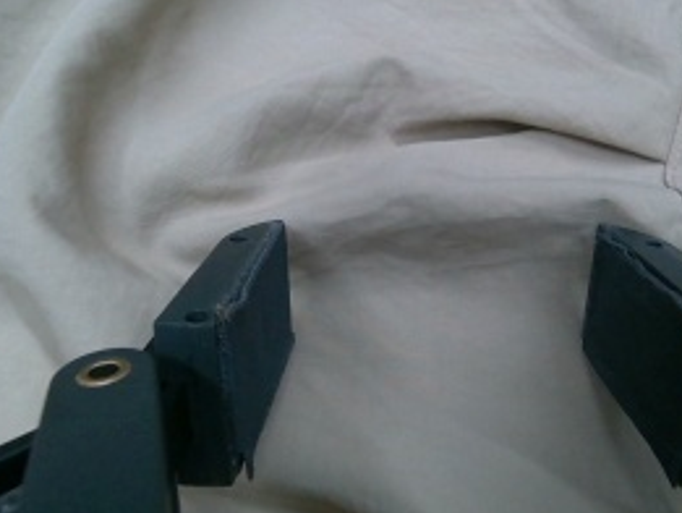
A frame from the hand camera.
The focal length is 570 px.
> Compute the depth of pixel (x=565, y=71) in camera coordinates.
Roughly 119 mm
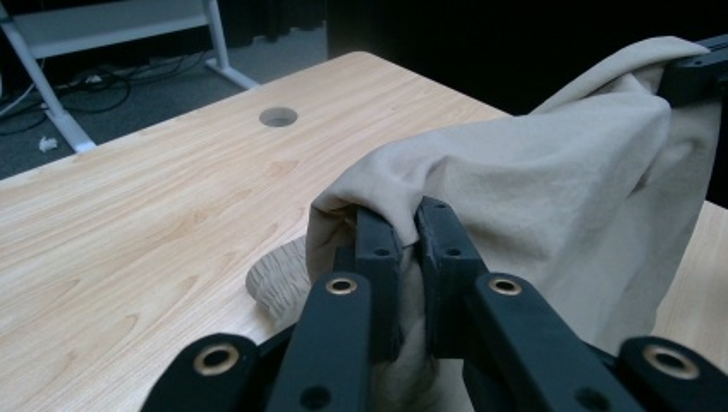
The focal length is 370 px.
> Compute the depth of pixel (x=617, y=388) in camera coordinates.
Roughly 47 mm
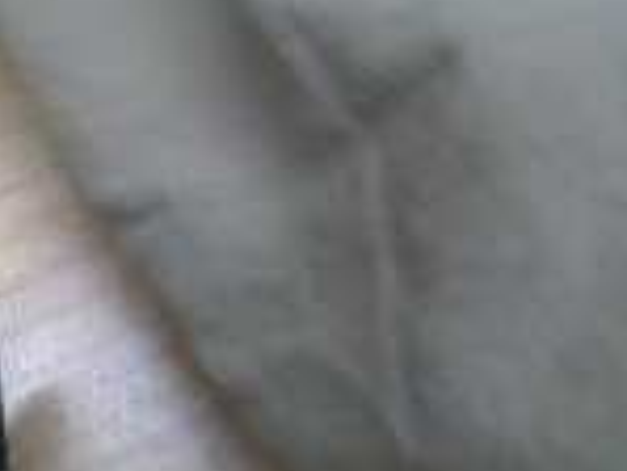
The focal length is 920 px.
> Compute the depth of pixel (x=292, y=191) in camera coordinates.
Roughly 98 mm
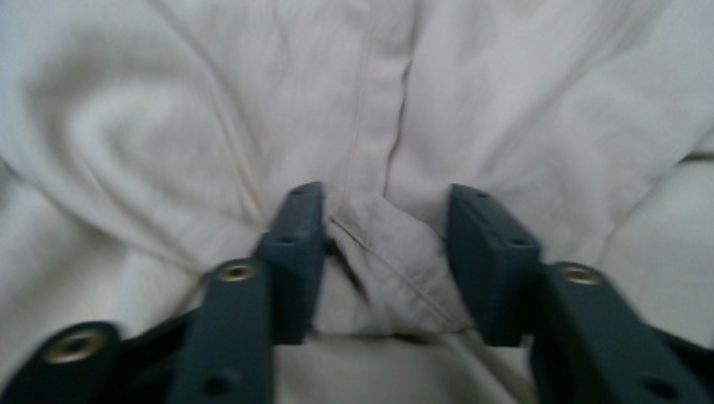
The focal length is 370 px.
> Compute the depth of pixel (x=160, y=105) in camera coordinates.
Roughly 121 mm
